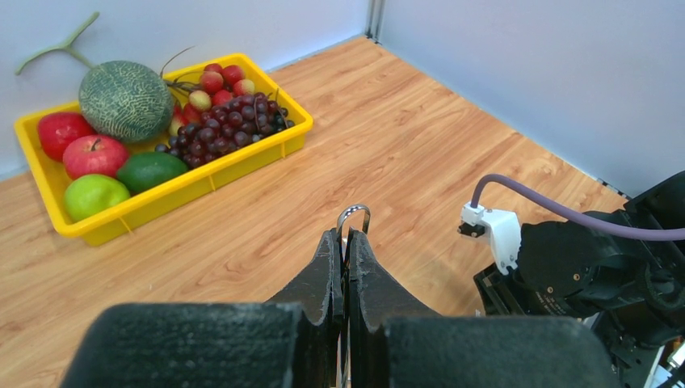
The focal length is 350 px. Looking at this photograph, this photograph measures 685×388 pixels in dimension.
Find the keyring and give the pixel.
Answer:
(355,212)

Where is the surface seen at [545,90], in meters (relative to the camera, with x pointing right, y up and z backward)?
(0.392, 0.213, -0.691)

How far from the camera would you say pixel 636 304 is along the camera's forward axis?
422 mm

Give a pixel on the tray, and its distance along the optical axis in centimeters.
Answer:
[194, 186], 49.7 centimeters

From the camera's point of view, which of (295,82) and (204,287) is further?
(295,82)

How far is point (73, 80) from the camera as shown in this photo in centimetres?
52.3

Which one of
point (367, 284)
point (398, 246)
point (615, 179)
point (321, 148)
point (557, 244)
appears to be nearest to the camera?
point (367, 284)

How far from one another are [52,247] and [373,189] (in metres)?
0.455

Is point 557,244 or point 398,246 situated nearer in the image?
point 557,244

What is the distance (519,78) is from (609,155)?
230 millimetres

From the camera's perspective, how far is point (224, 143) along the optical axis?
0.488 metres

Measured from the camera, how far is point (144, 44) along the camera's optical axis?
1.835ft

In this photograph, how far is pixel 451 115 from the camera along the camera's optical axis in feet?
2.334

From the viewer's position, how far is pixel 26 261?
442 millimetres

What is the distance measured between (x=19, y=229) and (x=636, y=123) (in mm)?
979

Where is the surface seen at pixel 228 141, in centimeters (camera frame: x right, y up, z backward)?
(-17.5, 8.0, -50.5)

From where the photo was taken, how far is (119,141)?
0.508m

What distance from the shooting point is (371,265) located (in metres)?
0.103

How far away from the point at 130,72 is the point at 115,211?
0.203 meters
